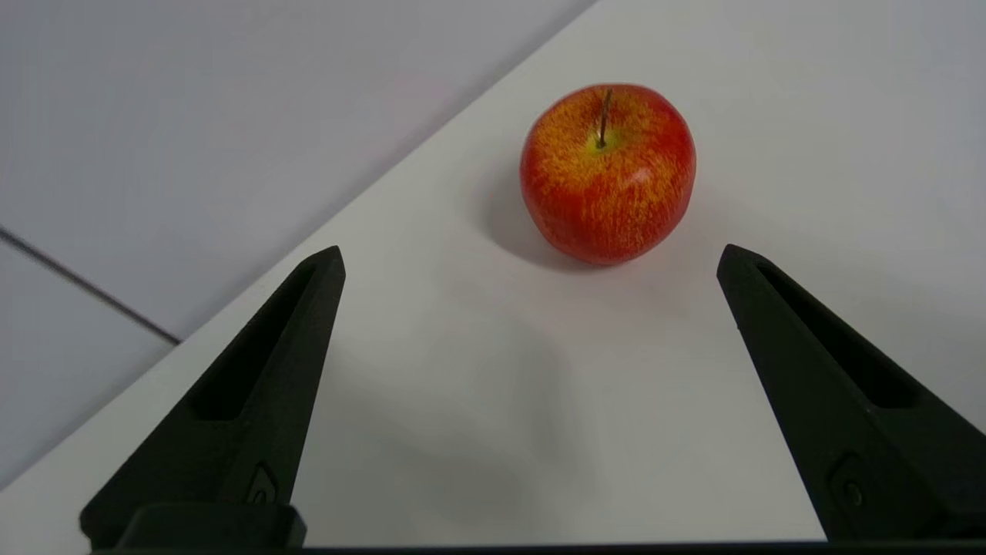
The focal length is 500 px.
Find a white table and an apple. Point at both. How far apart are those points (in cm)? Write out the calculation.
White table: at (477, 432), depth ≈ 22.0 cm
Apple: at (608, 172), depth ≈ 20.3 cm
Offset in the image plane ≈ 12.4 cm
Depth offset = 22.0 − 20.3 = 1.7 cm
Distance = √(offset in the image plane² + depth offset²) = √(12.4² + 1.7²) = 12.5 cm
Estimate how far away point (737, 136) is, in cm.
28.8
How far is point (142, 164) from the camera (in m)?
0.23
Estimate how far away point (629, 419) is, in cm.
21.1
